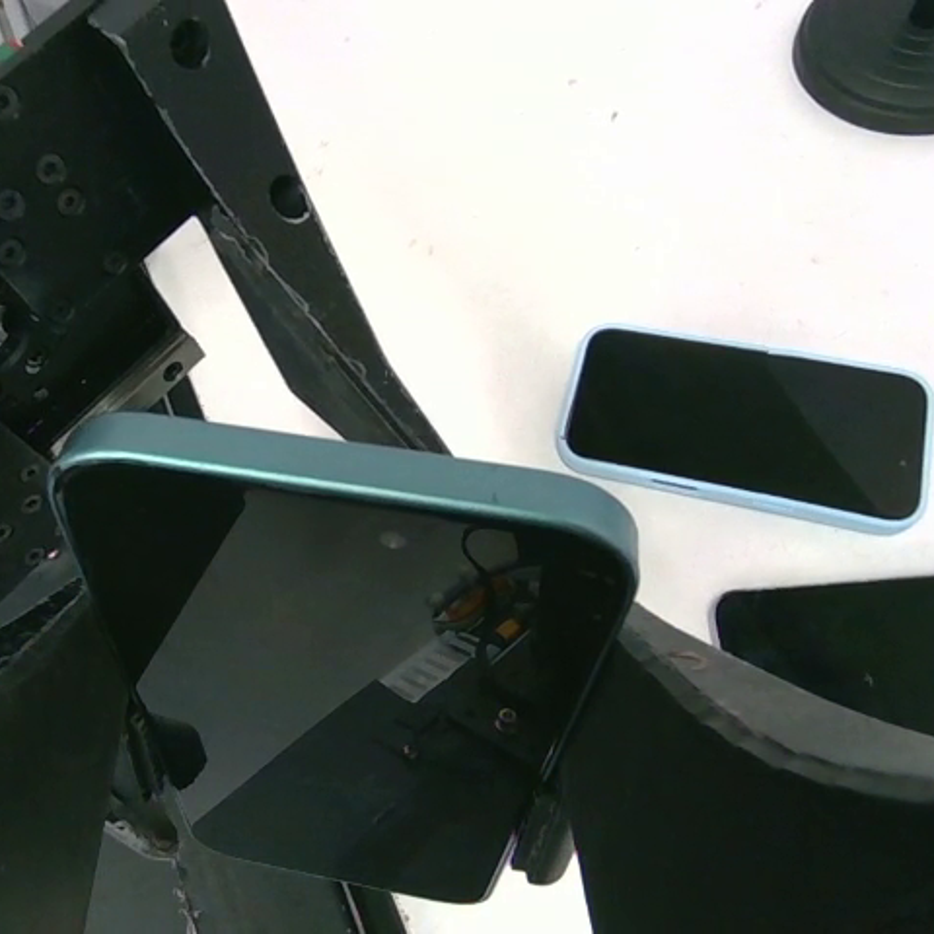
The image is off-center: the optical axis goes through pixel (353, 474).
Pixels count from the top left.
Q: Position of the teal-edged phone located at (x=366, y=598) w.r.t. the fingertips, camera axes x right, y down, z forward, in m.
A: (0.003, -0.001, -0.038)
